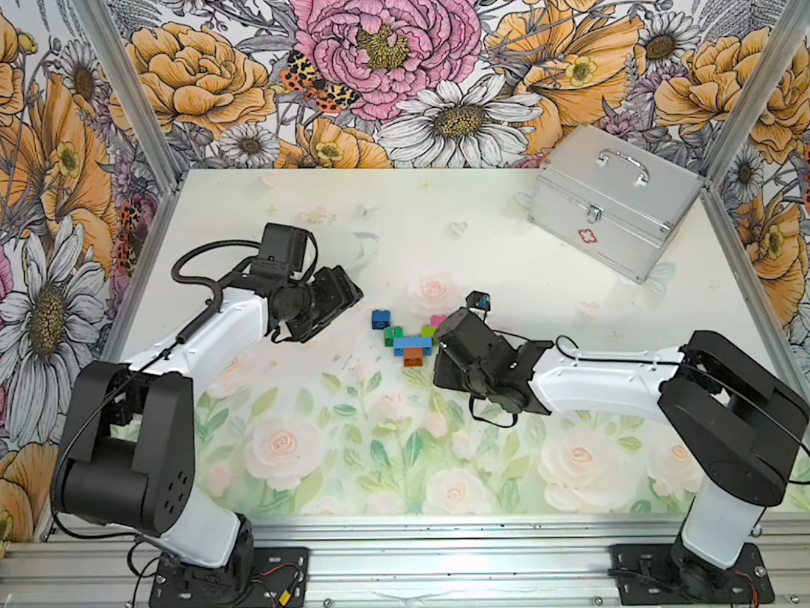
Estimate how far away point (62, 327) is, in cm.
90.3
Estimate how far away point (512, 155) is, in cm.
124.9
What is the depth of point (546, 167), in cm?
104.4
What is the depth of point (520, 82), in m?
1.097
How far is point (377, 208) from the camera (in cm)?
117.8
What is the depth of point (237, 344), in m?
0.603
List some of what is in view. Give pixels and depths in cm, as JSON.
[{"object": "aluminium base rail", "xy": [19, 561], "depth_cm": 79.7}]
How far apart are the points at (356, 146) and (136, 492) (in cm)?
87.0
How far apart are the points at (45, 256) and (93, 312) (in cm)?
16.4
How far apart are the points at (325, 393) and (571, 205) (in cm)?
54.4
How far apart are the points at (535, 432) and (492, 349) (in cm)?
24.7
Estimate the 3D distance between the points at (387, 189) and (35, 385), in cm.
70.3
